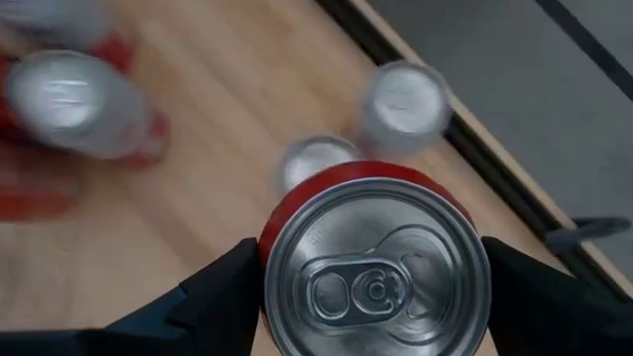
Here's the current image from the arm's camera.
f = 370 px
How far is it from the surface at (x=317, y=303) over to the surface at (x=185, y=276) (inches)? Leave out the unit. 11.9
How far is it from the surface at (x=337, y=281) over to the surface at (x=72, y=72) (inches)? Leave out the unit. 10.0
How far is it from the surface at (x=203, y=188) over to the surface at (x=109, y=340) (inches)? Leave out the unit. 13.1
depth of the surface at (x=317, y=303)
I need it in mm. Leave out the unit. 83
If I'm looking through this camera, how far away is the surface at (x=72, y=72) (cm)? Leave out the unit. 25.0
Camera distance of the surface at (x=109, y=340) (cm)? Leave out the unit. 4.2
